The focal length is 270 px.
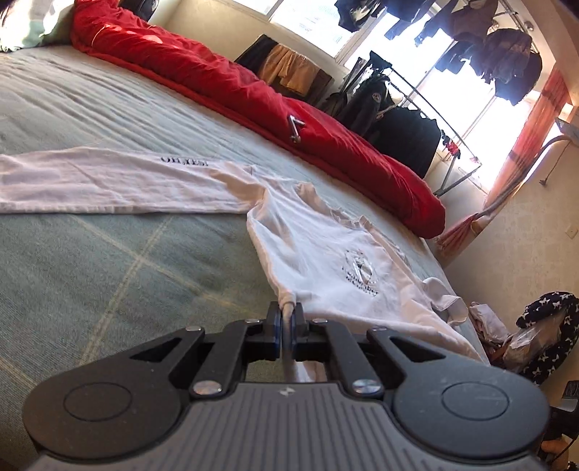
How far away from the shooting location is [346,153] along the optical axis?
85.9cm

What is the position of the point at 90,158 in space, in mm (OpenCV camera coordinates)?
(-240, -105, 255)

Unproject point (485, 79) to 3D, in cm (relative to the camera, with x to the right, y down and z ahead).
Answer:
(164.6, -135.8, 144.1)

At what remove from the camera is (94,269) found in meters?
0.18

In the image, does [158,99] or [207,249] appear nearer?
[207,249]

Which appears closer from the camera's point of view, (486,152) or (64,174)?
(64,174)

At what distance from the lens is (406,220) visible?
1.01m

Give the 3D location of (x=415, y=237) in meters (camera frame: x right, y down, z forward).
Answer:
(0.534, -0.032, 1.025)

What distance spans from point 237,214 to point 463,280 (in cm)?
203.1

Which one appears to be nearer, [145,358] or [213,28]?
[145,358]

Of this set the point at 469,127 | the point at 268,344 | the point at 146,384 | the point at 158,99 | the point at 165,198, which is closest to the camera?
the point at 146,384

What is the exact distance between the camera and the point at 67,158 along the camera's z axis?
0.23 metres

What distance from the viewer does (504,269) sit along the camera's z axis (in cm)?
145.2

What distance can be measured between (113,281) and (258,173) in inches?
14.95

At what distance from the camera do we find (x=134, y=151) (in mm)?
323

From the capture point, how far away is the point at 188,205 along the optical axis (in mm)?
310

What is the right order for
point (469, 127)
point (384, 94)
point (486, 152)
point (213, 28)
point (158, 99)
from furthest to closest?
point (469, 127)
point (486, 152)
point (213, 28)
point (384, 94)
point (158, 99)

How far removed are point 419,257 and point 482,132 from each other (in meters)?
2.47

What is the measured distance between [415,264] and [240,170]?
577 mm

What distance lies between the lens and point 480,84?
2.02 meters

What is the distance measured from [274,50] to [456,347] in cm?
192.6

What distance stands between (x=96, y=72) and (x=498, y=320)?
203.6cm

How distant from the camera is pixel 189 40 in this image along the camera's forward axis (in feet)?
2.90
